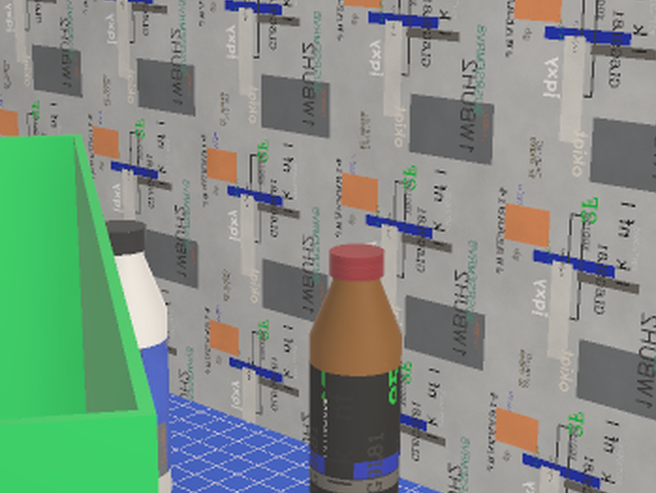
**Question:** Tell me if the spot at pixel <179, 326> is farther away than the bottle at <354, 397>. (Y/N)
**Answer:** Y.

**Question:** Quick one: depth of the spot at pixel <350, 386> in mm?
**Answer:** 742 millimetres.

**Question:** Give the depth of the spot at pixel <425, 477> relative to the camera. Report lengths in mm.
**Answer:** 1086 millimetres.

